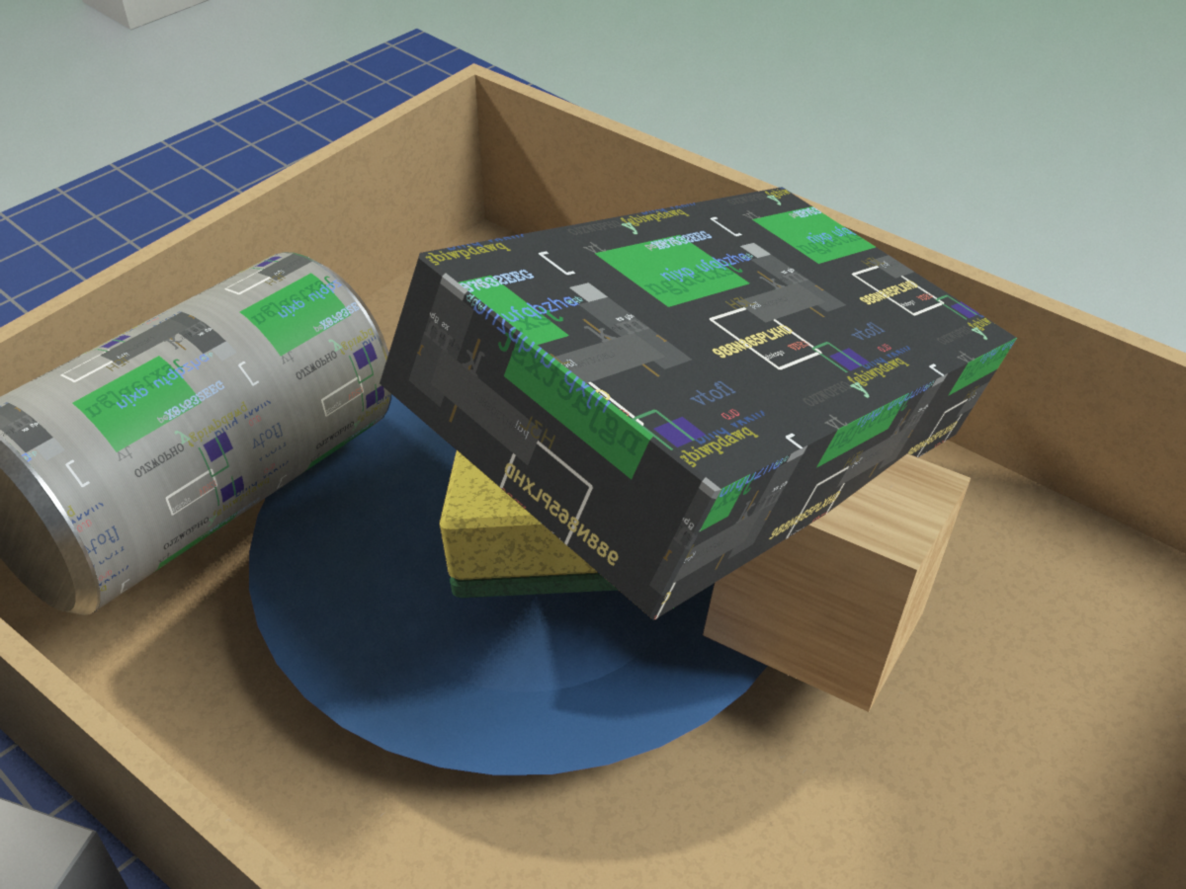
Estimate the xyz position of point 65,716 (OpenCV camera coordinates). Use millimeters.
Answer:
(-127, 66, 300)

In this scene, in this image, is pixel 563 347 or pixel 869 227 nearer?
pixel 563 347

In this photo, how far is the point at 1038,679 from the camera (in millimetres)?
392

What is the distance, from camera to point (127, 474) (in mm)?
343

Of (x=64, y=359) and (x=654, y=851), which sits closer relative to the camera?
(x=654, y=851)

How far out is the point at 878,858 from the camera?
0.349 metres

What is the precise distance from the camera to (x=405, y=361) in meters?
0.301

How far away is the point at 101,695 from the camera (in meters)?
0.387

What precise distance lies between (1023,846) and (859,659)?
7.4cm

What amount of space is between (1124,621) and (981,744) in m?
0.073

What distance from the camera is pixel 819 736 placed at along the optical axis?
0.377 meters

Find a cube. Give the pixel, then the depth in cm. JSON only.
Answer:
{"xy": [844, 584], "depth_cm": 33.2}

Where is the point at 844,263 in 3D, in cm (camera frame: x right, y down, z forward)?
(7.7, -5.5, 38.1)

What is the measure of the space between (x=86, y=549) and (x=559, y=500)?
0.142 m

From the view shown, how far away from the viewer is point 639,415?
0.266 meters

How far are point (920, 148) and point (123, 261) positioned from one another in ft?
6.431

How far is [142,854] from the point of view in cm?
34.3

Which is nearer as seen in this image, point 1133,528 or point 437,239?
point 1133,528
